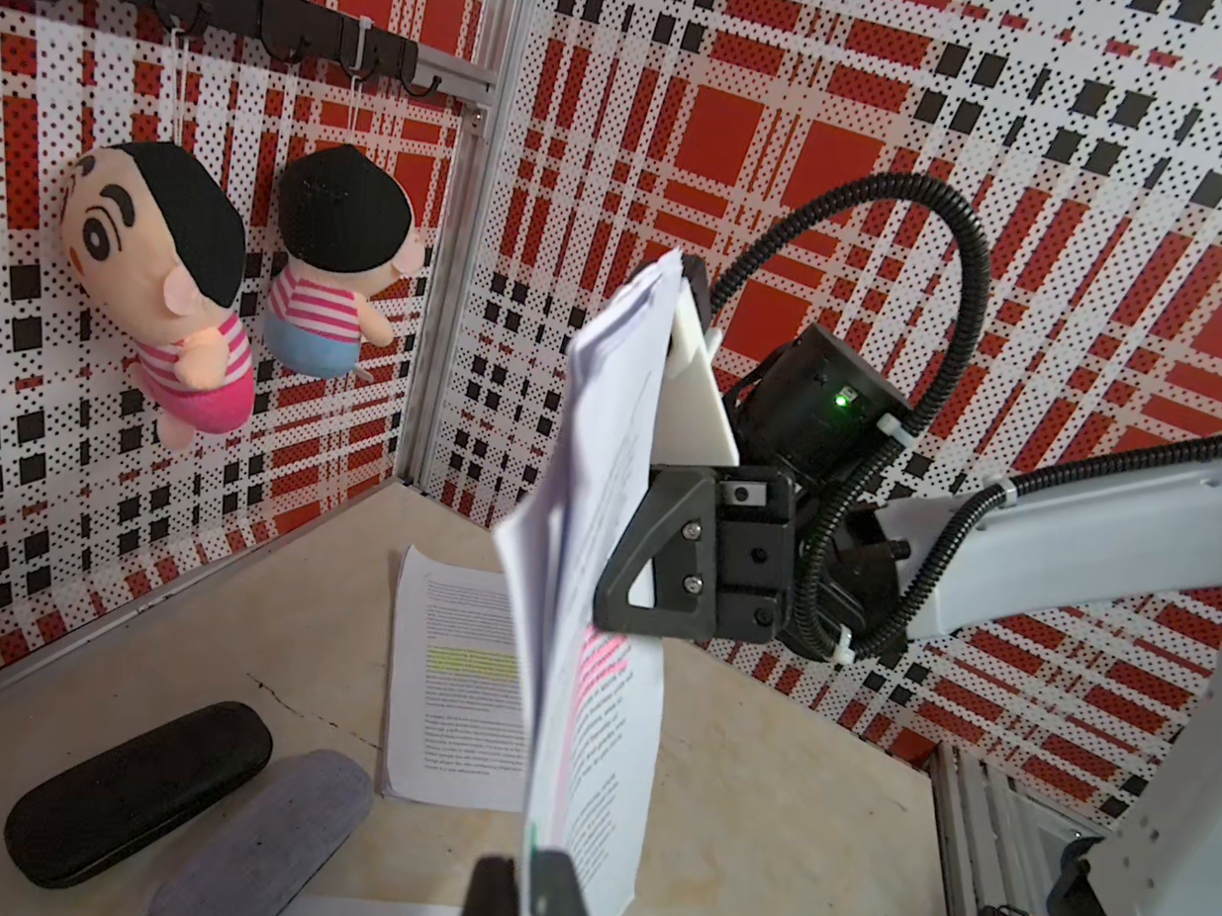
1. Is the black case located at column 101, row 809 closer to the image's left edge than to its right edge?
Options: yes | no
yes
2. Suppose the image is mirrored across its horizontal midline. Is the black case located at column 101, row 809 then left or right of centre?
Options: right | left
left
